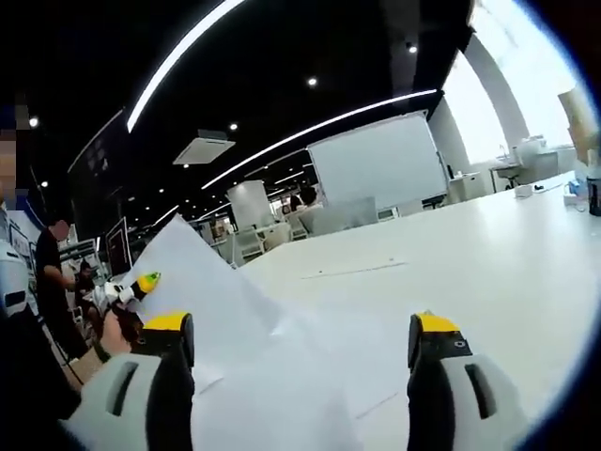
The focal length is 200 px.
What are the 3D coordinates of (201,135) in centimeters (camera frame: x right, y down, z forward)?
(-161.4, -149.9, 265.3)

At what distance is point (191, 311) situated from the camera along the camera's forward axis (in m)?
0.268

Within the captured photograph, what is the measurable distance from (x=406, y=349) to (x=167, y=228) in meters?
0.449

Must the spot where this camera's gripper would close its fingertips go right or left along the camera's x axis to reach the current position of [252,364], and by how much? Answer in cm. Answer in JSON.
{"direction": "left", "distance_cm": 8.2}

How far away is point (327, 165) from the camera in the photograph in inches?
51.64

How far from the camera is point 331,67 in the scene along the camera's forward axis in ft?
7.578

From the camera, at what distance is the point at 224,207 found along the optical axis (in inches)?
210.39

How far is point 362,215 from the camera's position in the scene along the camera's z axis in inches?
44.64

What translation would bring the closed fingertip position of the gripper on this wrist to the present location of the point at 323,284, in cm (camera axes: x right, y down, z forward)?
(4.2, 7.9, 33.4)

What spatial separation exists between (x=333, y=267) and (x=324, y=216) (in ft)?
2.428

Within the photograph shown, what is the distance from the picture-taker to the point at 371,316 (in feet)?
0.893

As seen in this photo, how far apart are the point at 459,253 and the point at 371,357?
1.055ft

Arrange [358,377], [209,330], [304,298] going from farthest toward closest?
[304,298] > [209,330] > [358,377]

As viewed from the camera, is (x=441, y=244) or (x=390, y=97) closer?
(x=441, y=244)

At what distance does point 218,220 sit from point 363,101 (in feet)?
15.735

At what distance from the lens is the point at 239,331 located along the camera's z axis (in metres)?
0.271

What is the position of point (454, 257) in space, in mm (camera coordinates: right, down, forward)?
(330, 63, 326)

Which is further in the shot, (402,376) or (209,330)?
(209,330)

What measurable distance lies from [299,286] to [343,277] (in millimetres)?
117

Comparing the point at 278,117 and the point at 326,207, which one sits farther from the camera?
the point at 278,117

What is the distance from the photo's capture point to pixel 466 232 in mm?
415

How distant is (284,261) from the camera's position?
2.624 ft

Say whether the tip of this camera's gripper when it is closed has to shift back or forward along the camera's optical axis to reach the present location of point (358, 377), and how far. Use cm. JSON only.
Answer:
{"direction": "forward", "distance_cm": 3.5}

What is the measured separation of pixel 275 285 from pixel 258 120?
3.709 meters

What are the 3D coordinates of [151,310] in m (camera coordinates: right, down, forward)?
(-0.270, 0.148, 0.258)

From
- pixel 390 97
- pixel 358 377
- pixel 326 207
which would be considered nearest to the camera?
pixel 358 377

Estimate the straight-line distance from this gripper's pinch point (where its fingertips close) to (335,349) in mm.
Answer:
145
